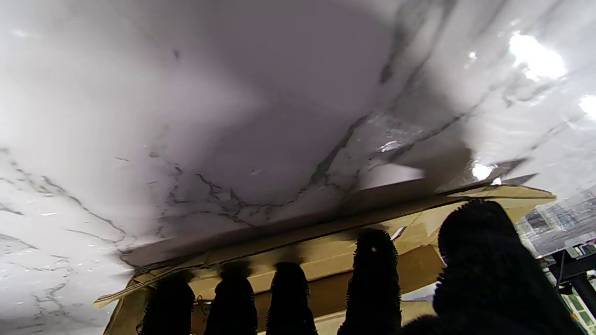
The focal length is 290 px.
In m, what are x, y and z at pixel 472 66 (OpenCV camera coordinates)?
(0.042, -0.024, 0.074)

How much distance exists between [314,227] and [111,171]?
82 mm

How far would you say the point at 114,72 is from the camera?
0.050m

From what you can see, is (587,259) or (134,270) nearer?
(134,270)

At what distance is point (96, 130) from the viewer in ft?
0.192

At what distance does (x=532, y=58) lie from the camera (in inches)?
3.06

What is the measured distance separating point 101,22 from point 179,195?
53 millimetres

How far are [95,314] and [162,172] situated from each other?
0.516ft

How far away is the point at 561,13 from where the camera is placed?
67mm

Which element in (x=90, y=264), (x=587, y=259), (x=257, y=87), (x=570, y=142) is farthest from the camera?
(x=587, y=259)

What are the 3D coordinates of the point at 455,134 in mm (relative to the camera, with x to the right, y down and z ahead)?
(52, -11, 99)

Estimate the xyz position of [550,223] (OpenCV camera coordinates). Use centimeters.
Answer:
(26.0, 5.8, 31.0)

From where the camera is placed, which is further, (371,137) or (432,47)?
(371,137)

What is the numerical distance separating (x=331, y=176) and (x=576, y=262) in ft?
2.989

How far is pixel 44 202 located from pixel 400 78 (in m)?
0.095

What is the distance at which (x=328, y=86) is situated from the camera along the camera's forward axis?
0.066m

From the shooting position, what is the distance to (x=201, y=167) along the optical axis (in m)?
0.078

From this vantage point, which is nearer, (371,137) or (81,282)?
(371,137)

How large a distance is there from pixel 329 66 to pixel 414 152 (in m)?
0.055

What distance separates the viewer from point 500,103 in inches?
3.59

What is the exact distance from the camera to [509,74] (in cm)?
8.0

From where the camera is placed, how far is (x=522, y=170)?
0.148 m

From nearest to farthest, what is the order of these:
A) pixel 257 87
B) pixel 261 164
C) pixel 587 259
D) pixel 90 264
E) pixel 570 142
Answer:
pixel 257 87
pixel 261 164
pixel 90 264
pixel 570 142
pixel 587 259
